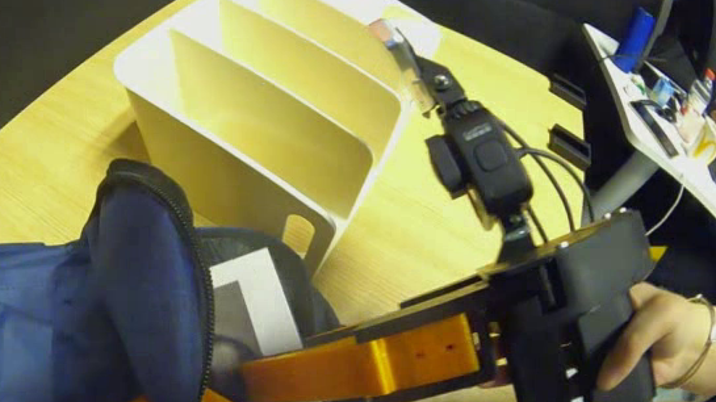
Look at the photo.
Q: How do the wooden table at (x=25, y=164) and the blue schoolbag at (x=0, y=360) compare, which is closer to the camera?
A. the wooden table
B. the blue schoolbag
A: B
Q: How do the cream bookshelf at (x=262, y=99) and pixel (x=84, y=135) compare, which is closer to the camera?
A. the cream bookshelf at (x=262, y=99)
B. pixel (x=84, y=135)
A: A
Q: How do pixel (x=460, y=38) and pixel (x=364, y=87) compare, which is closer to the camera?
A. pixel (x=460, y=38)
B. pixel (x=364, y=87)
A: B
Q: How do pixel (x=221, y=91) and pixel (x=390, y=156) compare, which is closer to the camera?
A. pixel (x=390, y=156)
B. pixel (x=221, y=91)
A: B
Q: What is the distance between the camera and pixel (x=464, y=255)?
A. 0.326 metres
B. 0.457 metres
C. 0.232 metres
A: B
Q: Estimate the distance from the camera to pixel (x=340, y=290).
A. 0.402 metres
B. 0.820 metres
A: A
